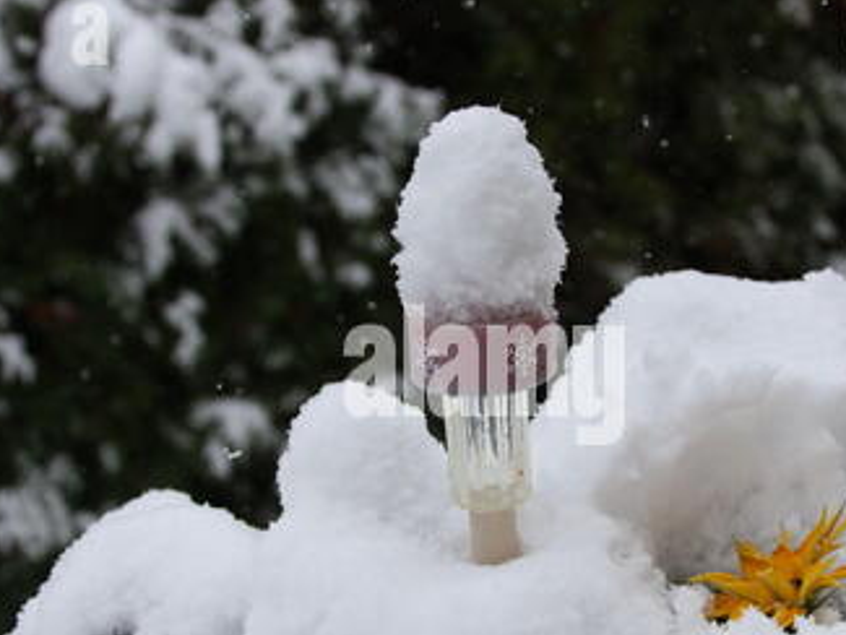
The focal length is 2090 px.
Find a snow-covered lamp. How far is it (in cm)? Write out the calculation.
Location: (480, 305)
Endpoints: (475, 108), (490, 560)
Span in the image = √((490 - 475)² + (560 - 108)²) = 452 px
True span ≈ 17.7 cm
Distance = focal length · true span / span in the image = 2090 · 17.7 / 452 = 81.8 cm
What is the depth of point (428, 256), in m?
0.816
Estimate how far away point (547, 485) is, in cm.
91.1
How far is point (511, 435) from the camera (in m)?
0.854
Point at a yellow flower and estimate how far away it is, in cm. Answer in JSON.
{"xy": [784, 573], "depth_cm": 86.4}
